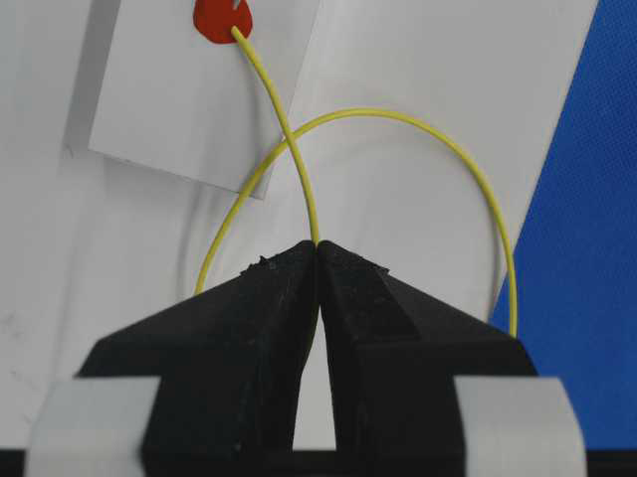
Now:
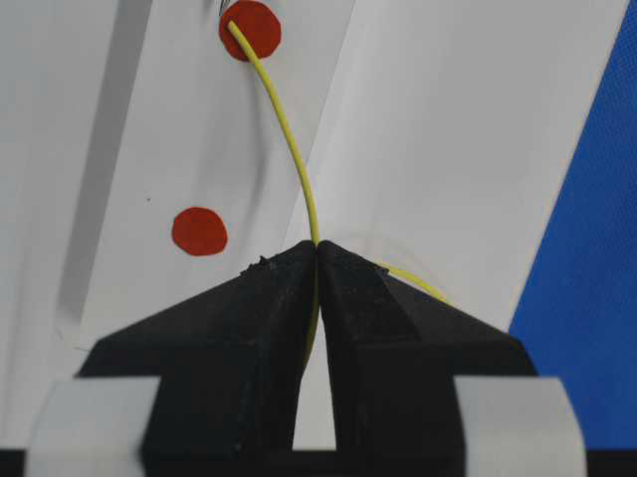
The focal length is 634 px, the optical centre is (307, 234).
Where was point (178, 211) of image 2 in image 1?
out of view
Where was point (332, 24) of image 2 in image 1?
out of view
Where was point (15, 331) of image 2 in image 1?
[22, 146]
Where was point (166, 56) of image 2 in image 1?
out of view
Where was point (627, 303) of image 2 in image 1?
out of view
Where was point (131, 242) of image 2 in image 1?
[150, 28]
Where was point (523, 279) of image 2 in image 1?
[561, 97]
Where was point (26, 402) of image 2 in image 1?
[32, 230]
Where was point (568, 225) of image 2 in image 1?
[605, 48]
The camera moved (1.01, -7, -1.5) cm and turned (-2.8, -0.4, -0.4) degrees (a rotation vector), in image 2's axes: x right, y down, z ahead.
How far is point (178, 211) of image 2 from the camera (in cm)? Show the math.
Same point in image 1: out of view, so can't triangulate
Depth by eye ≈ 18.9 cm
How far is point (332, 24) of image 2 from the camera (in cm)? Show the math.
Same point in image 1: out of view, so can't triangulate
Depth by eye ≈ 17.9 cm
